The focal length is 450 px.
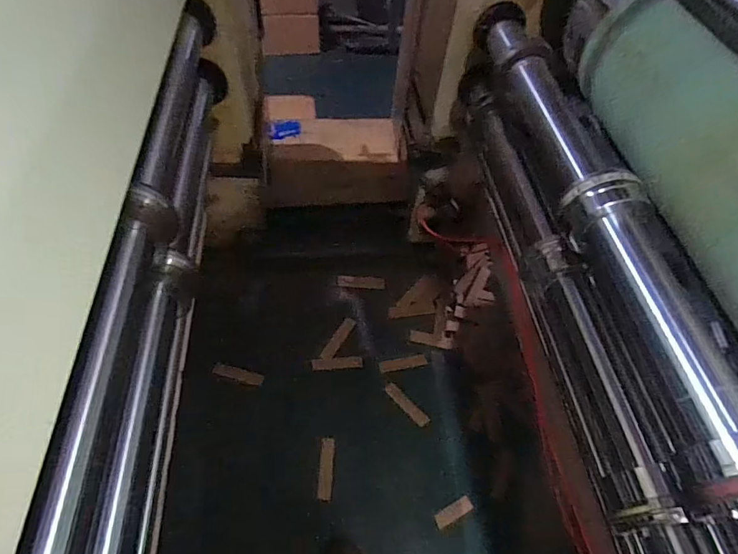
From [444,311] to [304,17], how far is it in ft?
6.354

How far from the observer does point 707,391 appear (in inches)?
20.88

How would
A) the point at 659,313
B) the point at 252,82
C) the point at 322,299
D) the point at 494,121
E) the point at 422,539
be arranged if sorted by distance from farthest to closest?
1. the point at 322,299
2. the point at 252,82
3. the point at 422,539
4. the point at 494,121
5. the point at 659,313

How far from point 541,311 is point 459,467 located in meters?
0.689

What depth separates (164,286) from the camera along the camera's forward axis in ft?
2.332

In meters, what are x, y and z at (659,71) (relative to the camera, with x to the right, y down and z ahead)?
(0.482, -0.340, 0.756)

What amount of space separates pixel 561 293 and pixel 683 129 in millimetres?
314

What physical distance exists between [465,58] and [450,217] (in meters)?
0.506

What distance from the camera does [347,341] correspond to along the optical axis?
1.516 metres

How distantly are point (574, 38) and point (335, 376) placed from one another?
3.680ft

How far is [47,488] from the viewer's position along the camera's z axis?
1.357 ft

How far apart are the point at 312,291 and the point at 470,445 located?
72.2cm

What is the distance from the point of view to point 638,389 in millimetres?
665

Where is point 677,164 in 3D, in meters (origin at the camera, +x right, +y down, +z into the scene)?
(0.493, -0.179, 0.726)

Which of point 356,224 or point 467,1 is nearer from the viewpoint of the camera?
point 467,1

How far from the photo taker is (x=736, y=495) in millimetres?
453

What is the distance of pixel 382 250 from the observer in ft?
5.299

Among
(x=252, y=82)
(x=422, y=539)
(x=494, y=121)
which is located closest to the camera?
(x=494, y=121)

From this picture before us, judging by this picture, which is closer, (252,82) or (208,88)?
(208,88)

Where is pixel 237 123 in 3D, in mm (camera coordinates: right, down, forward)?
(-354, -413, 1209)

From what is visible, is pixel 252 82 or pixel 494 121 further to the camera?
pixel 252 82

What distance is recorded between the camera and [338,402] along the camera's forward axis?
146.2cm

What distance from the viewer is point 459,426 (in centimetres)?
142.1
